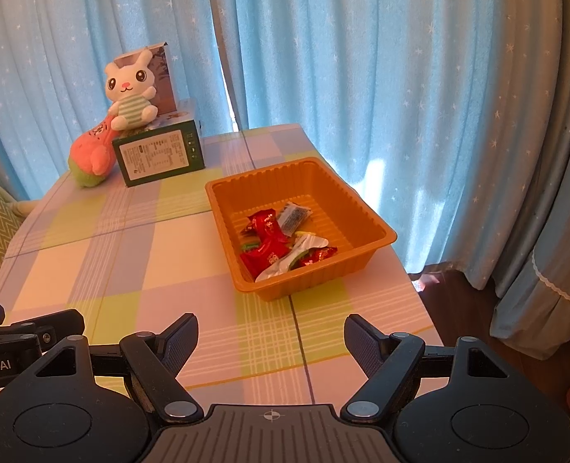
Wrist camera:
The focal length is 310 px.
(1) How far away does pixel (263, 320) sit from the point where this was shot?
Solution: 0.379 m
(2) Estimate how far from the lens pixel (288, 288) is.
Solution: 0.390 m
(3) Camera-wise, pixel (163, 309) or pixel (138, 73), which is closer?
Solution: Pixel (163, 309)
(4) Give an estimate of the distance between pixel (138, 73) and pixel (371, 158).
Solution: 0.773 m
